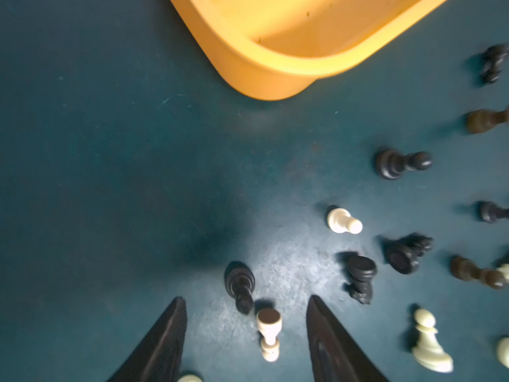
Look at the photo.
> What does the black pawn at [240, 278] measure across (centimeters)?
1.7 centimeters
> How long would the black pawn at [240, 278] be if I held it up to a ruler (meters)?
0.029 meters
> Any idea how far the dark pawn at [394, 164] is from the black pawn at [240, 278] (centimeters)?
12.5 centimeters
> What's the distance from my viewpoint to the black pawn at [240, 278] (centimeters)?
13.8 centimeters
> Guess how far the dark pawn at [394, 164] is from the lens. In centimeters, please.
15.1 centimeters
